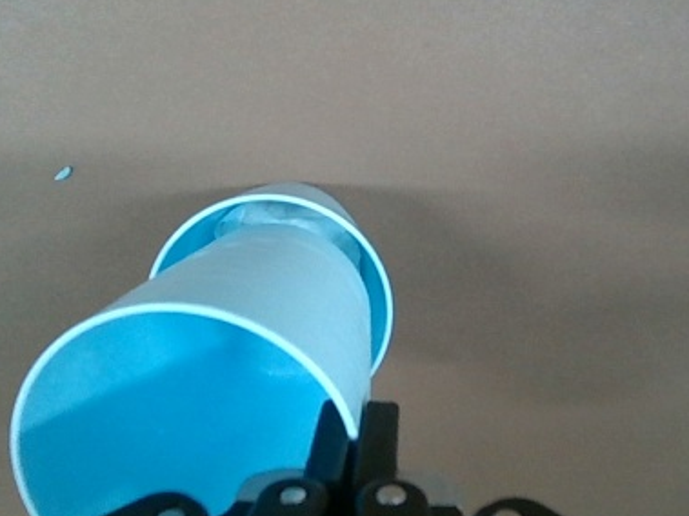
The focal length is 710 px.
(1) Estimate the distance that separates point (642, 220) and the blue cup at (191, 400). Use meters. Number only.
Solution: 0.202
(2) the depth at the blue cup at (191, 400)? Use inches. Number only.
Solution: 8.0
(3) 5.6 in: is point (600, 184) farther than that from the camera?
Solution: yes
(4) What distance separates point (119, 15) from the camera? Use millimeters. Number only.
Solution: 276
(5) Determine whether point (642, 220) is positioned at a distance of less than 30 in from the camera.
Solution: yes
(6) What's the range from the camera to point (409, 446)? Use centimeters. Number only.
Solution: 32.6
